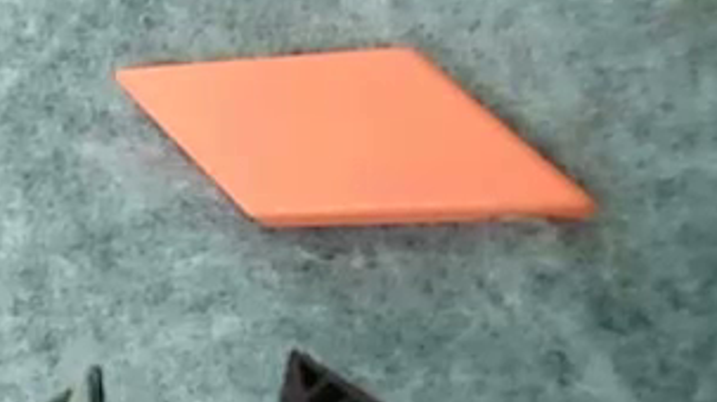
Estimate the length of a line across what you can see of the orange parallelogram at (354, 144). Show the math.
Real span ≈ 2.5 cm
Edge pixels: (351, 51), (358, 226)
Apparent span = √((358 − 351)² + (226 − 51)²) = 175 px
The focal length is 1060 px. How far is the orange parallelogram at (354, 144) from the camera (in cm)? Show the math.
Depth = focal length × real span / apparent span = 1060 × 2.5 / 175 = 15.1 cm
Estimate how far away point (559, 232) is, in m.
0.146
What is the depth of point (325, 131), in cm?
15.1
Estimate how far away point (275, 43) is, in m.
0.164
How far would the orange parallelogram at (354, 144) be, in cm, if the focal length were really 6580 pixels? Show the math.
Depth = focal length × real span / apparent span = 6580 × 2.5 / 175 = 94.0 cm
